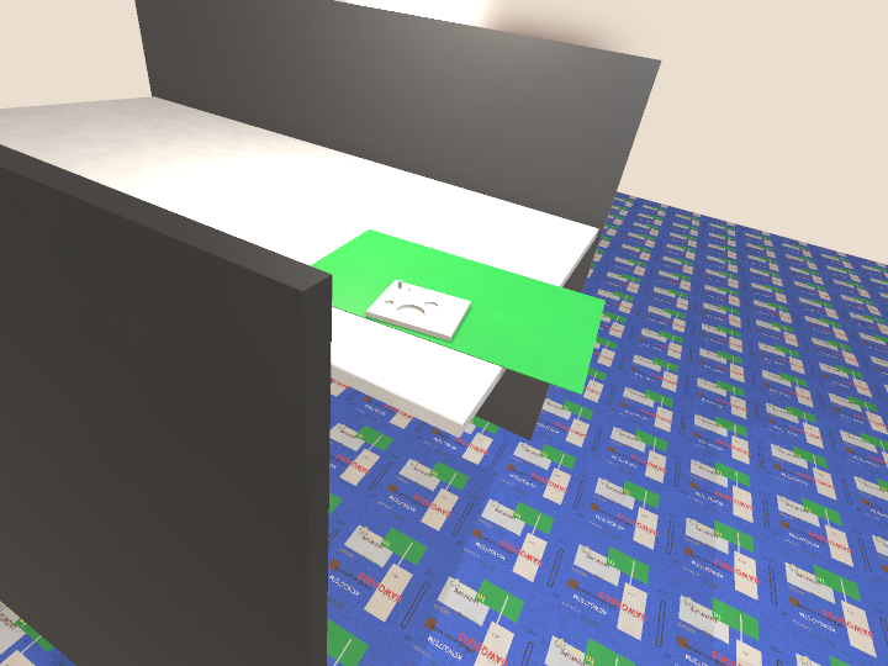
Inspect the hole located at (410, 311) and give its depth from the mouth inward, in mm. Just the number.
7
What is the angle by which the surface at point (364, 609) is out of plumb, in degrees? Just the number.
90
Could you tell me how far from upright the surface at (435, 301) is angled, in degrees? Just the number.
85
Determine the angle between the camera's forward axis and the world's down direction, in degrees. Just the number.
56
